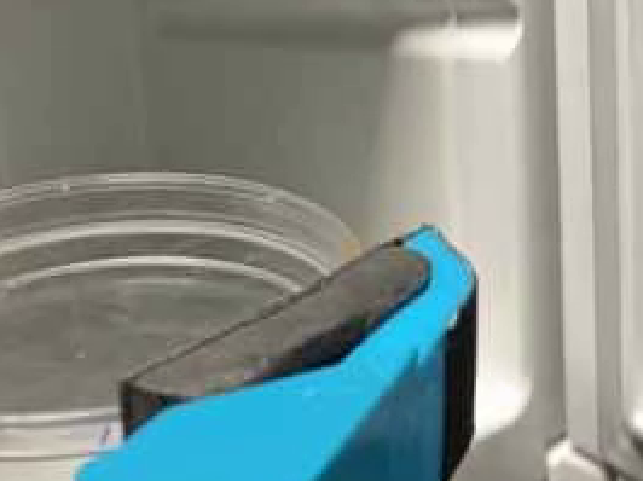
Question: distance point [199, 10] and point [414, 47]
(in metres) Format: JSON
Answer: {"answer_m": 0.138}

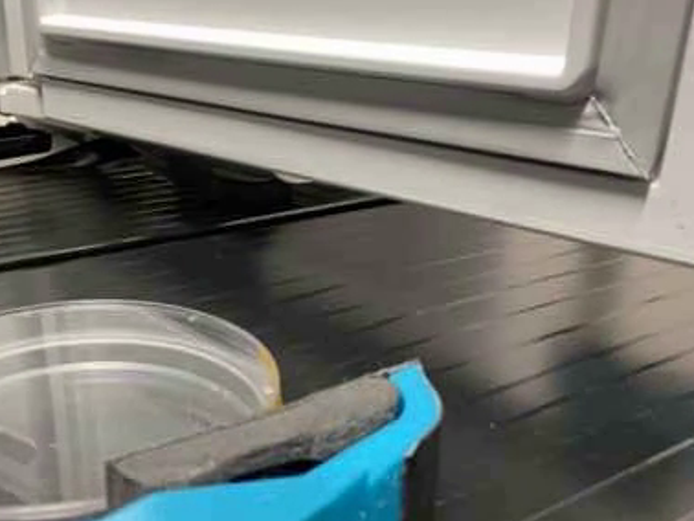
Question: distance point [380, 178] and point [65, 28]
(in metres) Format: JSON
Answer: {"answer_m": 0.170}

